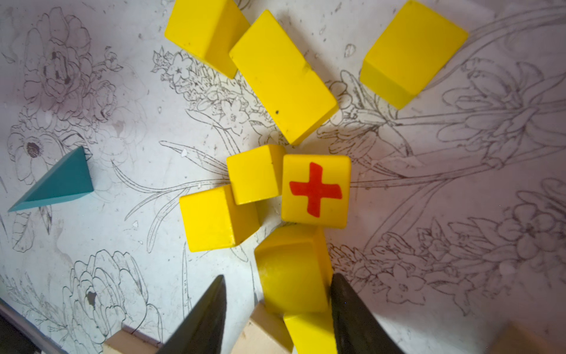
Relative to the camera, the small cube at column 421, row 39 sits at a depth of 3 inches.
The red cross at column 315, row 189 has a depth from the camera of 3 inches.
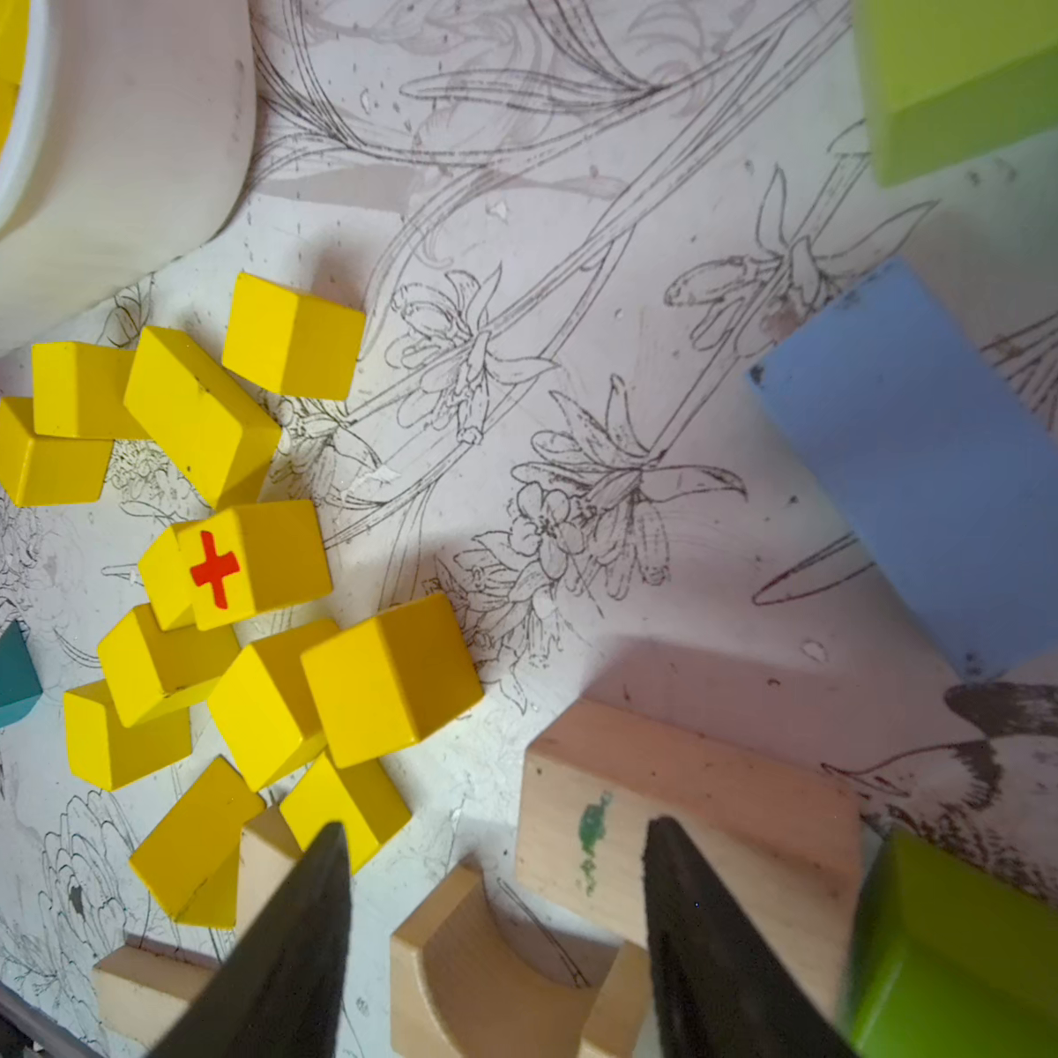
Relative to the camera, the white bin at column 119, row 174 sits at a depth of 6 inches.
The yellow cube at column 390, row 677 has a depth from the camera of 5 inches.
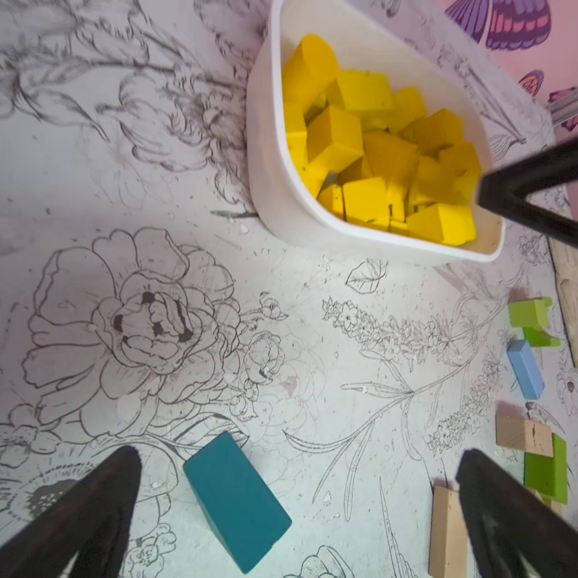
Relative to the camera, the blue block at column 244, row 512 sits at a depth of 6 inches.
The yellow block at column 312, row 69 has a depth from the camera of 8 inches.
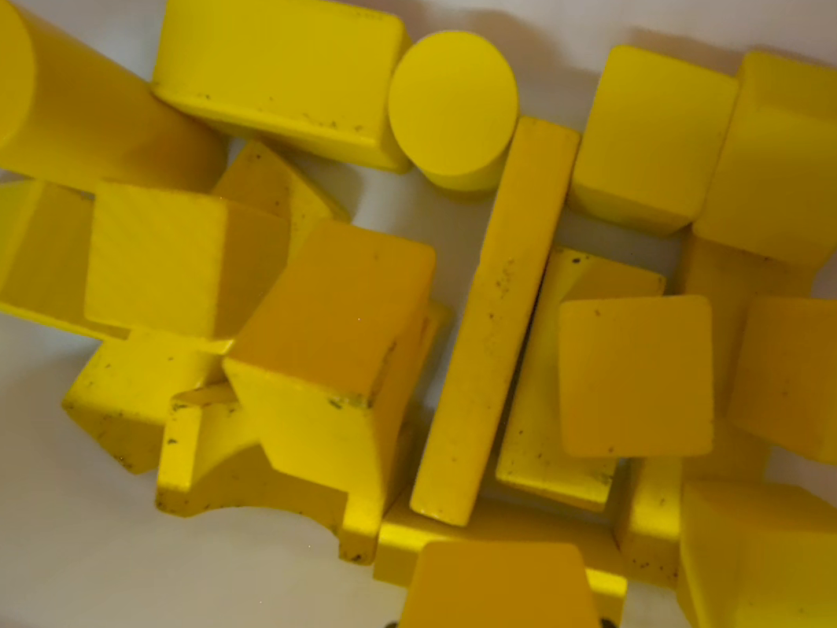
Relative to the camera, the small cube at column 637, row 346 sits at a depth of 4 inches.
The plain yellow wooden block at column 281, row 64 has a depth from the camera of 5 inches.
